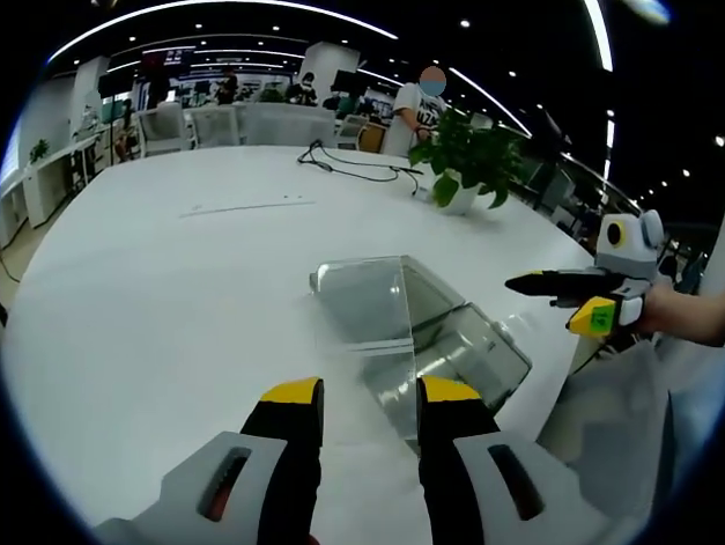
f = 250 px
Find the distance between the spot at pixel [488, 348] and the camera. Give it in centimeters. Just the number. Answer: 25.9
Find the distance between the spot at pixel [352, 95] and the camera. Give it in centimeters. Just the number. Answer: 309.6
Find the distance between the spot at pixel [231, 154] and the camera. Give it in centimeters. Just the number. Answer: 71.0
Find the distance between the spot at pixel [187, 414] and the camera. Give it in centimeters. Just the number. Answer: 14.0
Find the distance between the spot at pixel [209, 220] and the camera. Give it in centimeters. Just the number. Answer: 36.4
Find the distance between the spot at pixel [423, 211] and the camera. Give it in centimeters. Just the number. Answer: 63.7
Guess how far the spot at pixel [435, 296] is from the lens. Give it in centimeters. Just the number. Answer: 30.7
